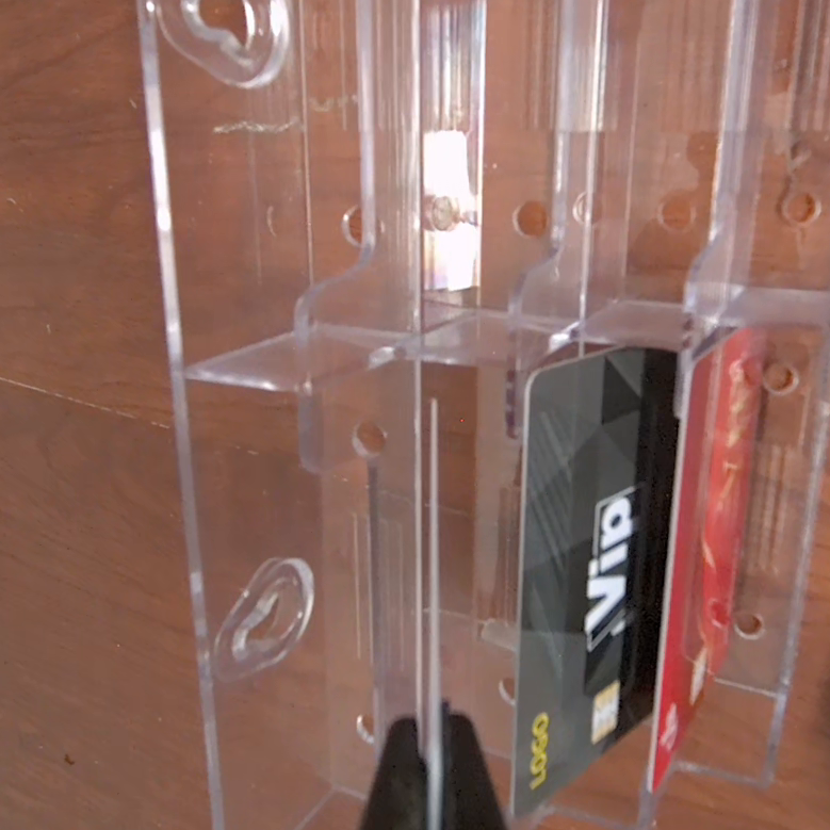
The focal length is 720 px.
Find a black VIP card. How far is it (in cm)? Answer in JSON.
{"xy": [597, 406], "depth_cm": 13.0}
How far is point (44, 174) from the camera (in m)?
0.259
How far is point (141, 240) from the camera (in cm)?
24.9
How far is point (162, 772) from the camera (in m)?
0.321
